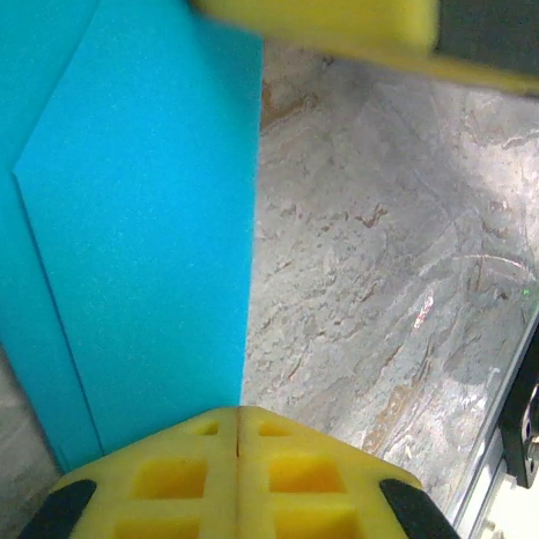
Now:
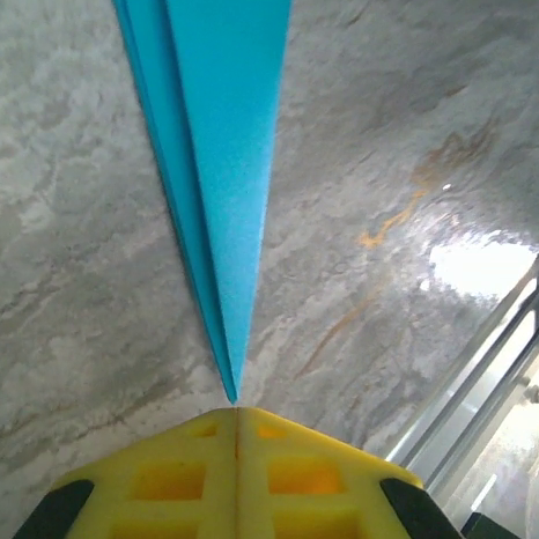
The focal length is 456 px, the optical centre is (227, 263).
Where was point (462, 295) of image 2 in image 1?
hidden
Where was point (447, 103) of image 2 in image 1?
[387, 369]
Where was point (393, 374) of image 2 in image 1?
out of view
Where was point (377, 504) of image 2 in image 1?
on the gripper
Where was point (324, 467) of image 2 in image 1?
on the gripper
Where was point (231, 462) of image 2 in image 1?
on the gripper
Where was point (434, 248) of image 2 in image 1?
hidden
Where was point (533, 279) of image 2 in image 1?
[483, 441]
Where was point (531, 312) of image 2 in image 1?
[486, 467]
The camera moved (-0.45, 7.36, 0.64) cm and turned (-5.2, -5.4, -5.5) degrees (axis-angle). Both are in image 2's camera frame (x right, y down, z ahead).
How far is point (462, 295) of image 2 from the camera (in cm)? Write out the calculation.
Same point in image 1: hidden, so can't triangulate
Depth by eye ≈ 17.1 cm
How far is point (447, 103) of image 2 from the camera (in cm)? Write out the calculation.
Same point in image 1: (387, 369)
Lens distortion: small
Corrected for the turn = (387, 369) rotated by (5.2, 5.4, 5.5) degrees = (424, 346)
Shift in y = 346 − 103 = 243 px
Pixels from centre = 346 − 263 = 83 px
Depth = (focal length × move down − pixels from centre × move ahead) / shift = (456 × 7.36 − 83 × 0.64) / 243 = (3356.16 − 53.12) / 243 = 3303.04 / 243 = 13.6 cm
